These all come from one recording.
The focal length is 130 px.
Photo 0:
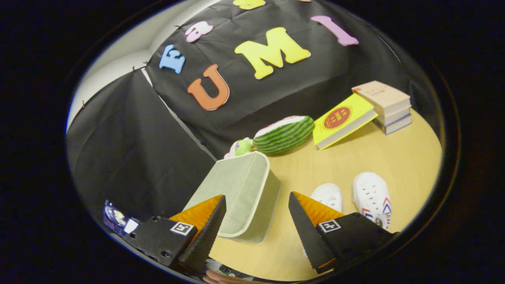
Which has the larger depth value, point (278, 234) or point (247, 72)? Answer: point (247, 72)
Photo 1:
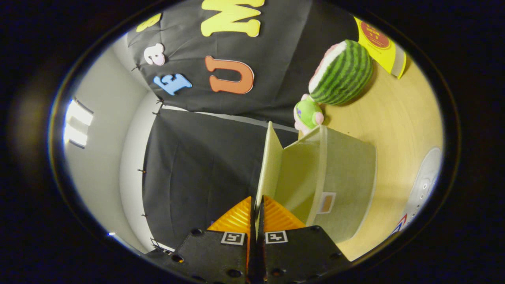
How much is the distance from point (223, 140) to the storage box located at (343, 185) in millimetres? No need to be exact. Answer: approx. 939 millimeters
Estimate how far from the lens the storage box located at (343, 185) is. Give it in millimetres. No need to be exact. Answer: approx. 148 millimeters
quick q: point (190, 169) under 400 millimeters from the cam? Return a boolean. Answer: false
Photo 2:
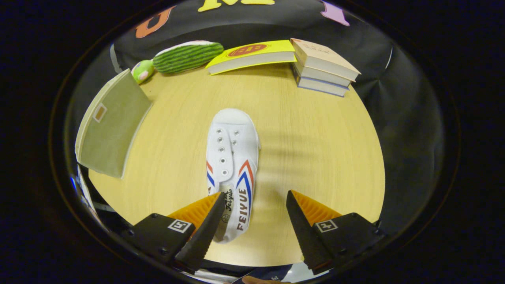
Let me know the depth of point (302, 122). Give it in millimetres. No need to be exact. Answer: approx. 274 millimeters
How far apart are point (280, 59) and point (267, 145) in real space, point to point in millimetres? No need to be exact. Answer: approx. 270 millimeters
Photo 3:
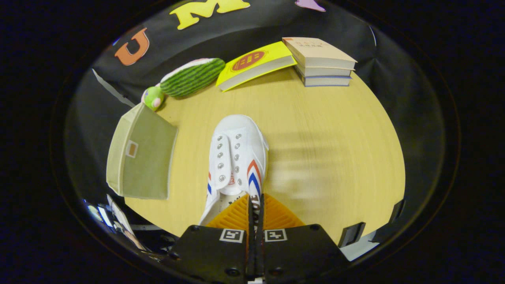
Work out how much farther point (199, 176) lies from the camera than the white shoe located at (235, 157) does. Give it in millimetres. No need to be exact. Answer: approx. 129 millimeters
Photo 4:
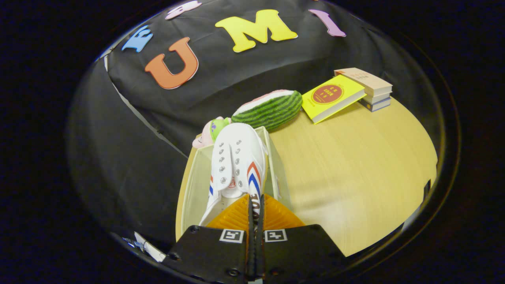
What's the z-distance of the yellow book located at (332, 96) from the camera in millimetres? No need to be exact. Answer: approx. 397 millimeters
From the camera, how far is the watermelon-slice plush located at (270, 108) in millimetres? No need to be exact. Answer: approx. 417 millimeters
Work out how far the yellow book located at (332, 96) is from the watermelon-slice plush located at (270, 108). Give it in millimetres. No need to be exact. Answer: approx. 256 millimeters
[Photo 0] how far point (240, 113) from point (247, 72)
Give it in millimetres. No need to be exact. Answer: approx. 298 millimeters
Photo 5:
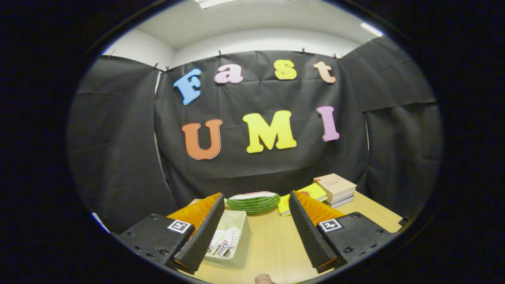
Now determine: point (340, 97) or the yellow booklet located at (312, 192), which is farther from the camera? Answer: point (340, 97)
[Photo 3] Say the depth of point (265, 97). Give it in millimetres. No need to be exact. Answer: approx. 358 millimeters
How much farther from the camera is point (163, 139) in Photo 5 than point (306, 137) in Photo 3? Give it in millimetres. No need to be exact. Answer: 528 millimeters
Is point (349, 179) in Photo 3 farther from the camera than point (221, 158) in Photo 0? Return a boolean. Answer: false
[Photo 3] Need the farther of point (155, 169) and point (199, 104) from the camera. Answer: point (199, 104)
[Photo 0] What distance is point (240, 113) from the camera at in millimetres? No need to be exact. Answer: approx. 780 millimeters
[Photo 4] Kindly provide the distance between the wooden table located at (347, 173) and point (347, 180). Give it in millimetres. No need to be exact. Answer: approx. 23 millimeters
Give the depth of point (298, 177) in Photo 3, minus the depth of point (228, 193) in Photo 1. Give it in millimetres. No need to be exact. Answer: -693 millimeters
